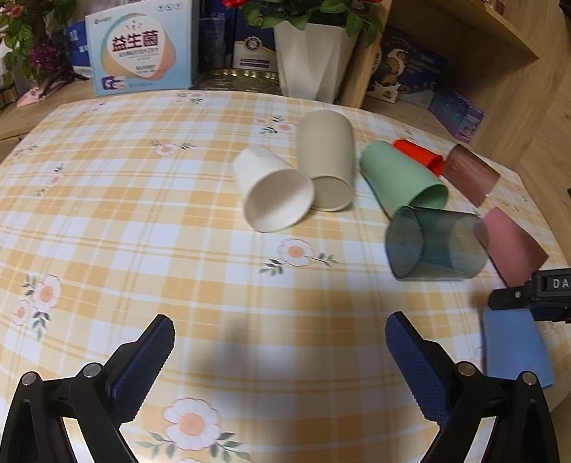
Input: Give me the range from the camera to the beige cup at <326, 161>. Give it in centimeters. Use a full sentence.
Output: The beige cup at <326, 161> appears at a camera distance of 24.3 centimeters.
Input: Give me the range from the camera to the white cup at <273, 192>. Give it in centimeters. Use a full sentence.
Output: The white cup at <273, 192> appears at a camera distance of 22.4 centimeters.
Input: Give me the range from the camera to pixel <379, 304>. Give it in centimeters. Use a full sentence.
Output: Pixel <379, 304> appears at a camera distance of 21.3 centimeters.
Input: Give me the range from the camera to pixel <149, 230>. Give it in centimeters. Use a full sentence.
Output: Pixel <149, 230> appears at a camera distance of 22.3 centimeters.
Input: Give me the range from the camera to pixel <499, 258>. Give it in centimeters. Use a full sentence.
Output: Pixel <499, 258> appears at a camera distance of 25.1 centimeters.
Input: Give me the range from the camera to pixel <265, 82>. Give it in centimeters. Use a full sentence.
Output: Pixel <265, 82> appears at a camera distance of 58.5 centimeters.
